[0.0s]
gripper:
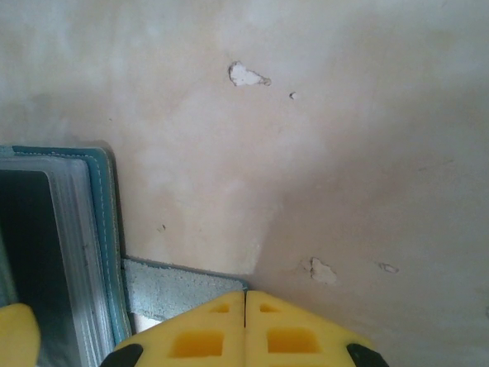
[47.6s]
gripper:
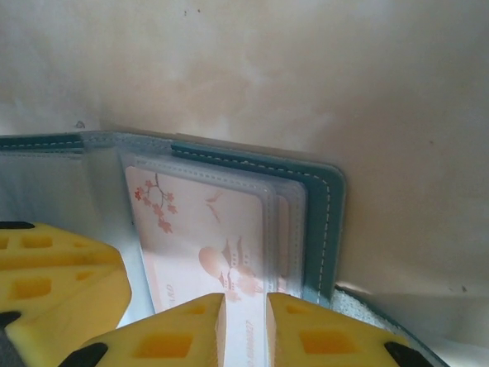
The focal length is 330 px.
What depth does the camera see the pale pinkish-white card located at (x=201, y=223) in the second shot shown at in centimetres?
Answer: 10.3
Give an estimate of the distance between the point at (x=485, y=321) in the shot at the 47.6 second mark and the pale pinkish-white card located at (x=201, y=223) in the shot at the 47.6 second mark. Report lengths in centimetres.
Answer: 8.2
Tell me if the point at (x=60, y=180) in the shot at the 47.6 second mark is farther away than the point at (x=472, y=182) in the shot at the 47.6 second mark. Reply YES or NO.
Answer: YES.
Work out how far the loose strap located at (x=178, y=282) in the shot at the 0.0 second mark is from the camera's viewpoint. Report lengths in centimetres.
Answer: 10.8
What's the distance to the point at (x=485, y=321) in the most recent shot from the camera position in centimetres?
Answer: 8.3
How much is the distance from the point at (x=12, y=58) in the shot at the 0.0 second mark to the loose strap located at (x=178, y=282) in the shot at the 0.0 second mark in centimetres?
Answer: 10.9
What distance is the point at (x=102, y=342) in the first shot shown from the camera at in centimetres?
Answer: 11.6
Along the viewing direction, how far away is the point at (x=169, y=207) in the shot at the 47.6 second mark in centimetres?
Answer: 10.9
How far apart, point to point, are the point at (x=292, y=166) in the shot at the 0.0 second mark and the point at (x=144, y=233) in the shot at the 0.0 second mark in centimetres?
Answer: 6.0
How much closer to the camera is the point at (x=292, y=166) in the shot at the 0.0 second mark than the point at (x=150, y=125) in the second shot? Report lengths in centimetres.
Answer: 3.3
